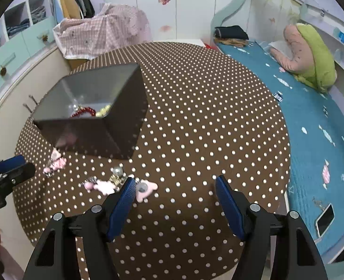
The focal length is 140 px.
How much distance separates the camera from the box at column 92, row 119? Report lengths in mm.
102 mm
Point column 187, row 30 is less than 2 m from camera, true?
yes
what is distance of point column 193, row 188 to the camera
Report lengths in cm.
13.4 cm
